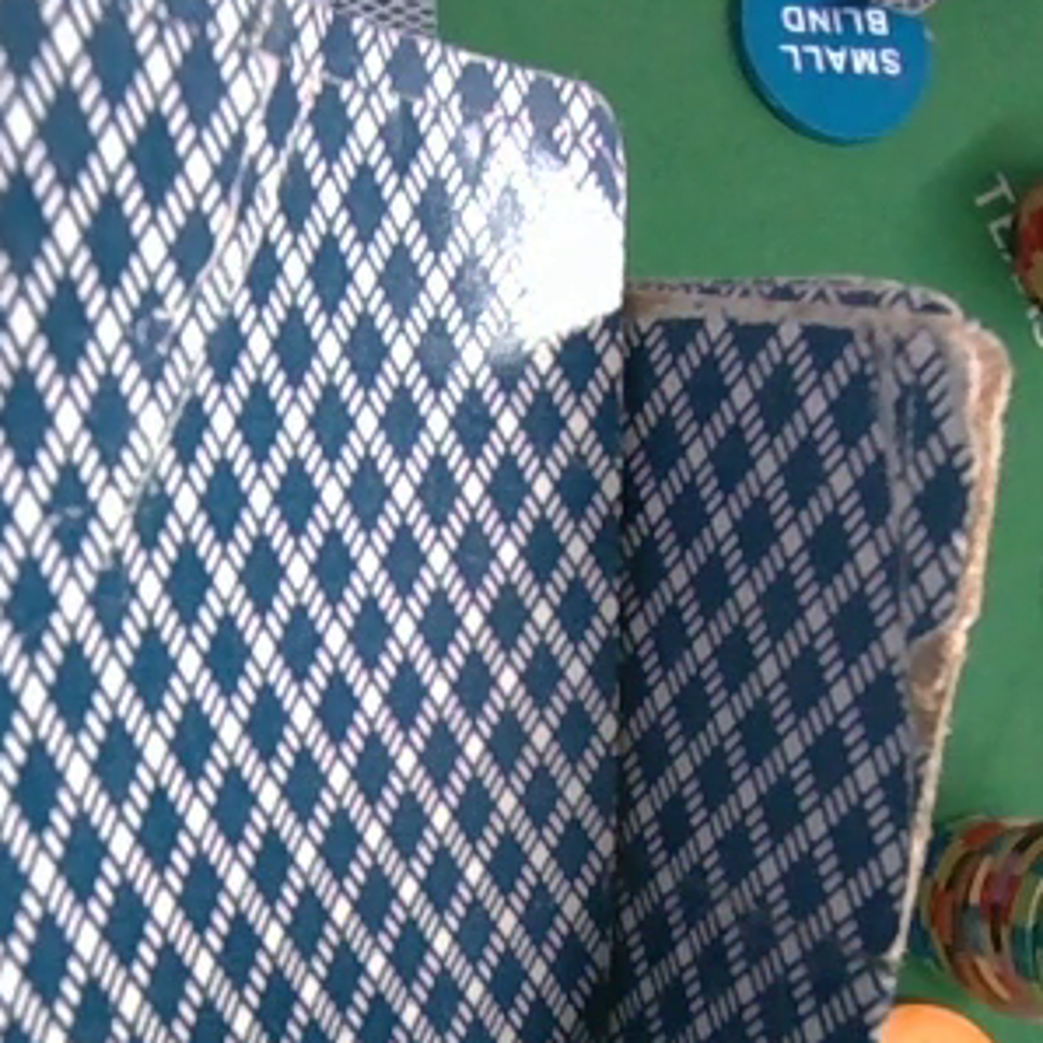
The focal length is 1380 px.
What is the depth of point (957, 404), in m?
0.06
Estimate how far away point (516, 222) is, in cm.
6.4
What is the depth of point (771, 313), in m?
0.06
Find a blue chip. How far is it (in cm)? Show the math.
Location: (838, 61)
Edges: (741, 10), (916, 105)
Size in pixels = sqrt((916 - 741)^2 + (105 - 10)^2) = 199 px
Real size: about 4.7 cm
Depth = focal length * real size / size in pixels = 1380 * 4.7 / 199 = 32.6 cm
